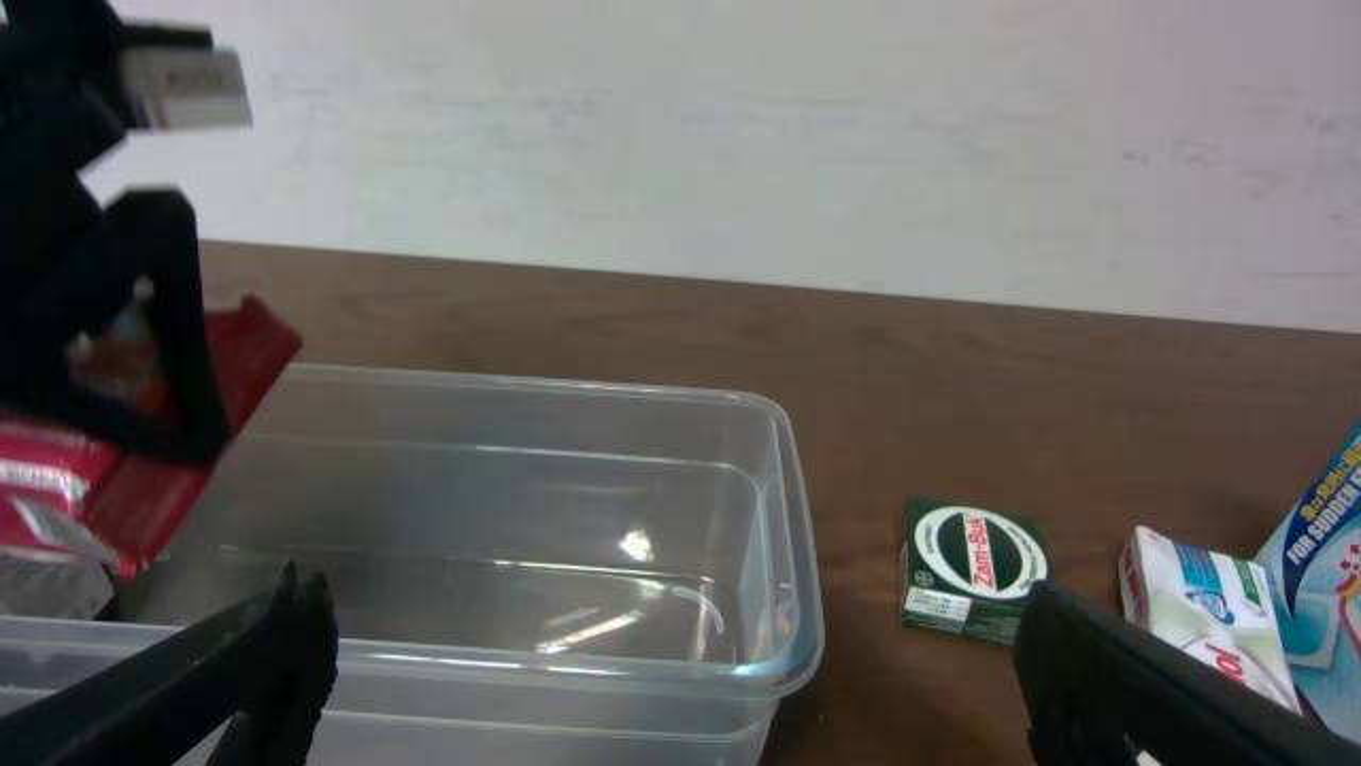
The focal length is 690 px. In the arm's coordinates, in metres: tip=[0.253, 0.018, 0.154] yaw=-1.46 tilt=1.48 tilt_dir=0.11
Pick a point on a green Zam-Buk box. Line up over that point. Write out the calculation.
Green Zam-Buk box: pixel (975, 560)
Spot straight below the gripper: below the image
Offset right in the image ~ 0.129 m
Offset up in the image ~ 0.156 m
Image right, in the arm's axes = (cos(yaw), sin(yaw)) = (cos(-1.46), sin(-1.46)) = (0.111, -0.994)
Image up, in the arm's axes = (-sin(yaw), cos(yaw)) = (0.994, 0.111)
Move = offset right * image right + offset up * image up = 0.129 * (0.111, -0.994) + 0.156 * (0.994, 0.111) = (0.169, -0.111) m
Target = tip + move = (0.253, 0.018) + (0.169, -0.111) = (0.422, -0.093) m
Length of the move = sqrt(0.169**2 + (-0.111)**2) = 0.202 m
Lined up already (within 0.02 m)? 0.202 >= 0.02, so no
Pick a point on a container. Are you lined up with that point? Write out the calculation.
Container: pixel (549, 524)
Spot straight below the gripper: below the image
Offset right in the image ~ -0.057 m
Offset up in the image ~ 0.168 m
Image right, in the arm's axes = (cos(yaw), sin(yaw)) = (cos(-1.46), sin(-1.46)) = (0.111, -0.994)
Image up, in the arm's axes = (-sin(yaw), cos(yaw)) = (0.994, 0.111)
Move = offset right * image right + offset up * image up = -0.057 * (0.111, -0.994) + 0.168 * (0.994, 0.111) = (0.161, 0.075) m
Target = tip + move = (0.253, 0.018) + (0.161, 0.075) = (0.414, 0.093) m
Length of the move = sqrt(0.161**2 + 0.075**2) = 0.178 m
Lined up (within 0.02 m)? 0.178 >= 0.02, so no
